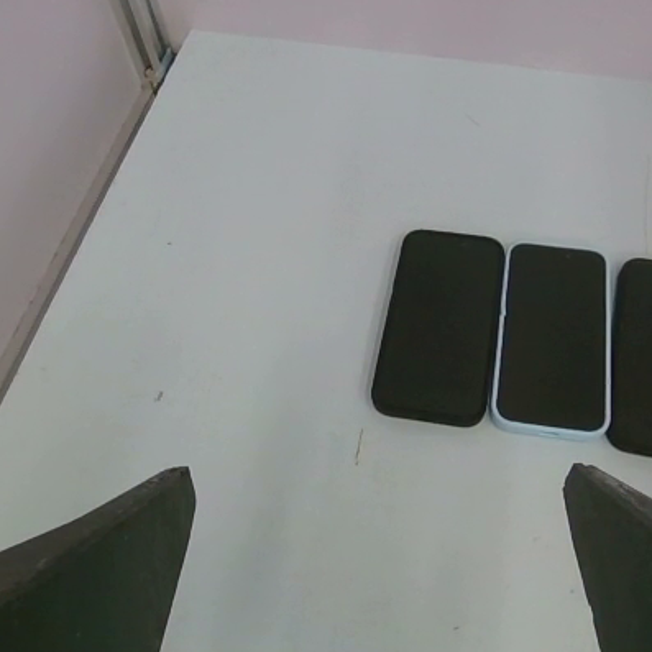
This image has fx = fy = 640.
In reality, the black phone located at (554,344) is 7.2 cm wide.
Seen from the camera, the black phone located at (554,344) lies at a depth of 43.2 cm.
